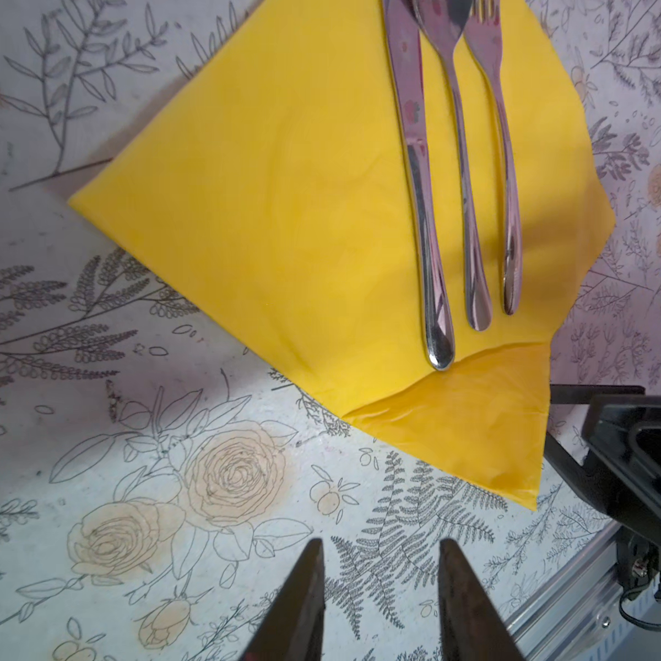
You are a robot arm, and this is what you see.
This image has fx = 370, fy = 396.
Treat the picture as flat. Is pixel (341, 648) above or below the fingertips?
Below.
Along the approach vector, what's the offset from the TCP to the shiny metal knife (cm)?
12.3 centimetres.
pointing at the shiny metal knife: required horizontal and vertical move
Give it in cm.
Right by 0.9 centimetres, up by 12.8 centimetres.
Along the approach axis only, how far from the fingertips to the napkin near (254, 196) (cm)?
7.7 centimetres.
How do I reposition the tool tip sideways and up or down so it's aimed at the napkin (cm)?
Left by 4.4 centimetres, up by 7.4 centimetres.
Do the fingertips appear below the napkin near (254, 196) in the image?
Yes.
